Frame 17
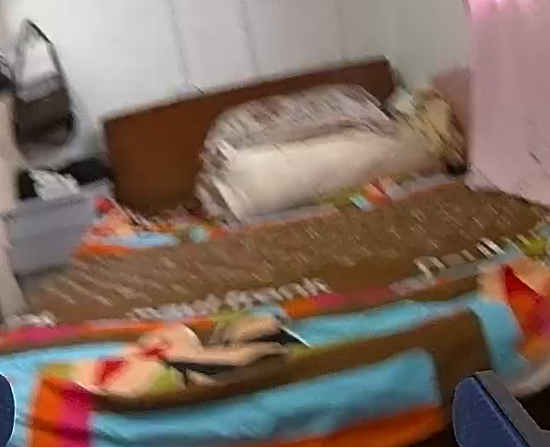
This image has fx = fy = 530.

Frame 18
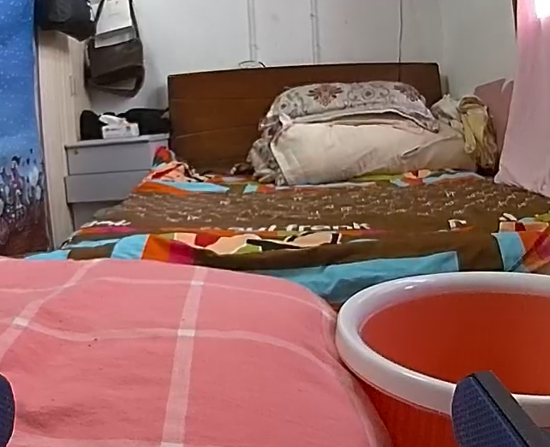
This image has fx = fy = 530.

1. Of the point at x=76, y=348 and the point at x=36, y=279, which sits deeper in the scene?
point at x=36, y=279
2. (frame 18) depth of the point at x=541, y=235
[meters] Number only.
0.75
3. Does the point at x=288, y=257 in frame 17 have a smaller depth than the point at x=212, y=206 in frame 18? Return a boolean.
true
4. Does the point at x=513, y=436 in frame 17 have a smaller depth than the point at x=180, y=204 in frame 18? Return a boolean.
true
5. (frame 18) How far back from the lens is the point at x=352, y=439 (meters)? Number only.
0.24
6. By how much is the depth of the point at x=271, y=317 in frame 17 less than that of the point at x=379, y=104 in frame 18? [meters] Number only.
1.33
